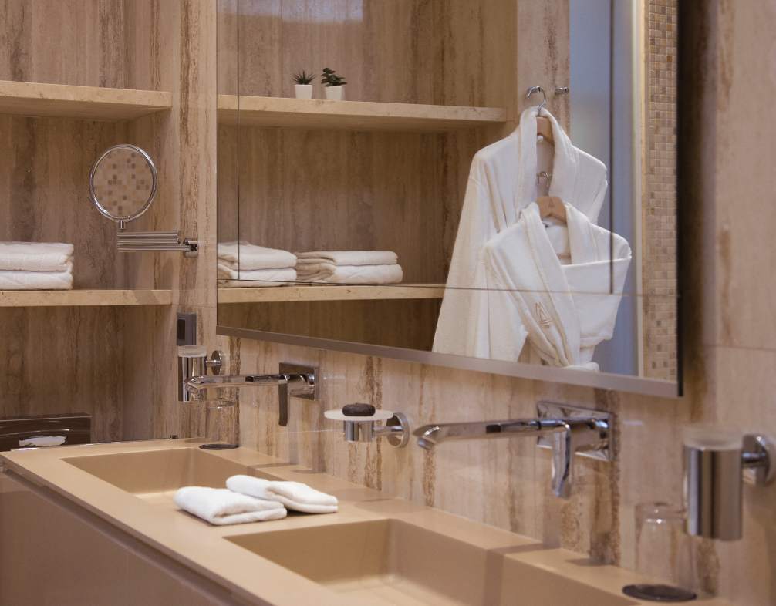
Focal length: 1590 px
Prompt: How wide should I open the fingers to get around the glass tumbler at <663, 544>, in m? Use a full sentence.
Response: From the image, the width of the glass tumbler at <663, 544> is estimated at 0.07m.

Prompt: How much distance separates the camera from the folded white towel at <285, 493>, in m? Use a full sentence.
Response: The folded white towel at <285, 493> appears at a camera distance of 2.38m.

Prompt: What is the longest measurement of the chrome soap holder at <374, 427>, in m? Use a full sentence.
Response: Measured along its longest side, the chrome soap holder at <374, 427> is about 0.13m.

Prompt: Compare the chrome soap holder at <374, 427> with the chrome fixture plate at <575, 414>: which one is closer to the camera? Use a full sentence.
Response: In the comparison between the chrome soap holder at <374, 427> and the chrome fixture plate at <575, 414>, the closer to the camera is the chrome fixture plate.

